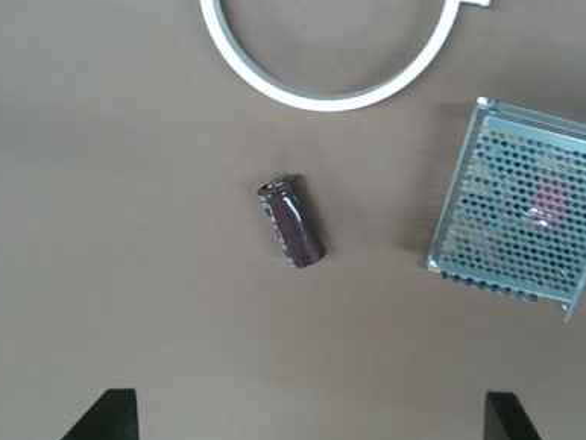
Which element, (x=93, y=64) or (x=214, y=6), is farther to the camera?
(x=93, y=64)

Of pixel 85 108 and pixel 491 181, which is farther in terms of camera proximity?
pixel 85 108

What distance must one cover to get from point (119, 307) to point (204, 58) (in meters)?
0.21

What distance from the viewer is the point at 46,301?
494mm

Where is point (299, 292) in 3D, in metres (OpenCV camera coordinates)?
(0.006, 0.055, 0.458)

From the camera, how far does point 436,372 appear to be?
1.526 feet

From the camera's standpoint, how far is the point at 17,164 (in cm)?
45.4

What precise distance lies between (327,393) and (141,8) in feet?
1.06

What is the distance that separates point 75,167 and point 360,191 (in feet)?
0.69

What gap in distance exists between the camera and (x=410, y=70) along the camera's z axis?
0.36 m

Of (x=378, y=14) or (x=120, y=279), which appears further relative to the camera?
(x=120, y=279)

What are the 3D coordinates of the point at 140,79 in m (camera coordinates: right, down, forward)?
(-0.105, -0.098, 0.417)

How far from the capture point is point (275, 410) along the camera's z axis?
0.50 meters

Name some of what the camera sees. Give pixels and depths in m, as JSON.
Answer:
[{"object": "dark brown electrolytic capacitor", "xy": [293, 222], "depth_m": 0.415}]

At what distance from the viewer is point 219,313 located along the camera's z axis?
1.558 ft

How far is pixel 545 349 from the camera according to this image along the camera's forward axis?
0.44m

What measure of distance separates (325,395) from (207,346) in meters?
0.10

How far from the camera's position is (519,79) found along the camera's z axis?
1.235 ft
